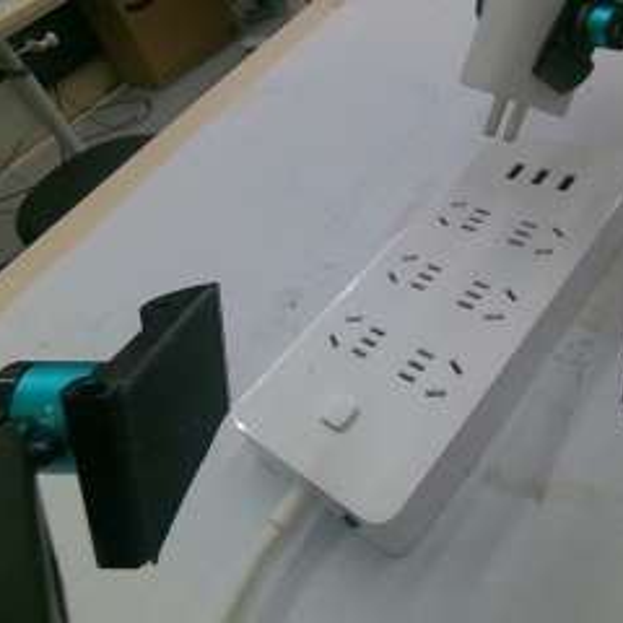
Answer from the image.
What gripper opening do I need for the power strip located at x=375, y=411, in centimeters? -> 9.0
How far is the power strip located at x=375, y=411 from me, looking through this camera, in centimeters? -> 21.5
